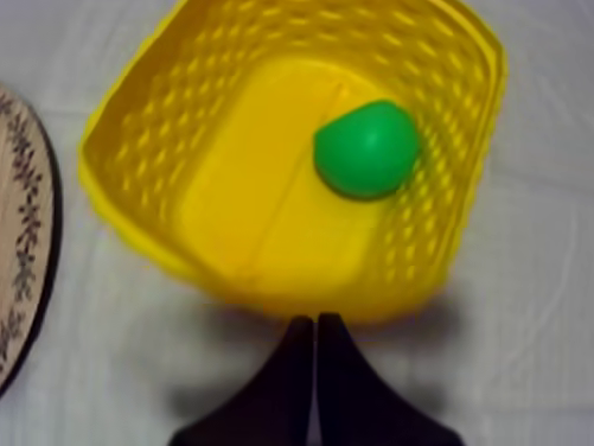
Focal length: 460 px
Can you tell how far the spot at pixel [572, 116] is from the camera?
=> about 346 millimeters
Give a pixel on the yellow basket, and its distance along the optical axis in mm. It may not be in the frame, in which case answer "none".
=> [135, 120], 239 millimeters
